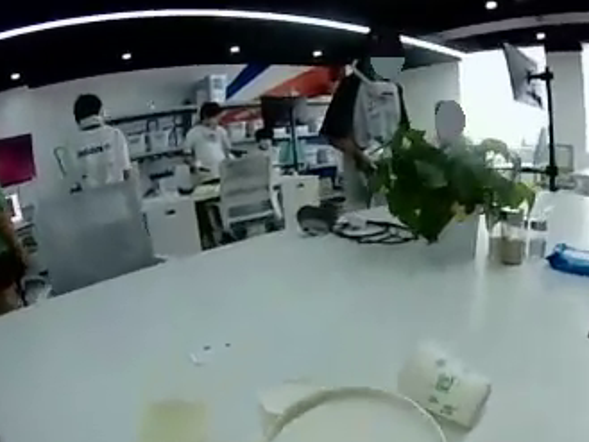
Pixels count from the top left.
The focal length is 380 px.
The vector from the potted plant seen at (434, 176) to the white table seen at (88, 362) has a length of 0.752 m.
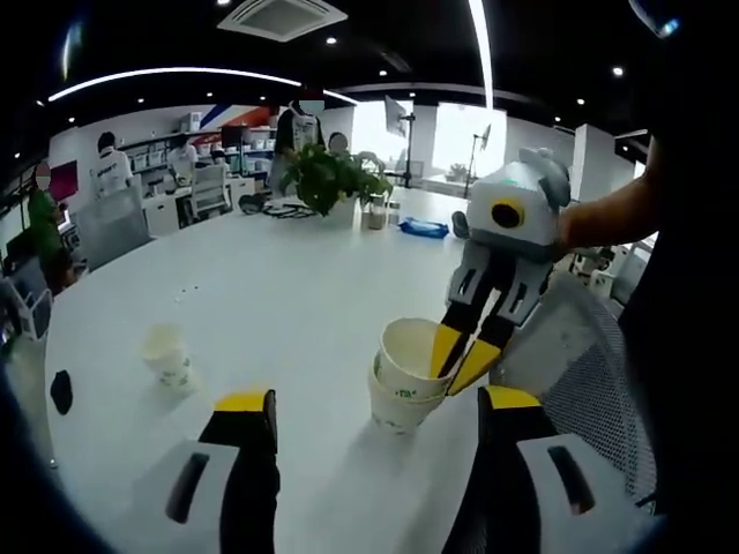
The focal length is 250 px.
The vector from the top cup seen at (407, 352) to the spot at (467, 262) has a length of 0.098 m.
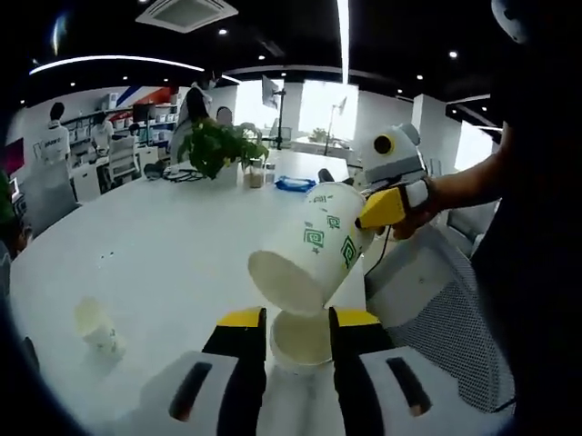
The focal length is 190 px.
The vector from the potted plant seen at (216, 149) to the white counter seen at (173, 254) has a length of 0.442 m.
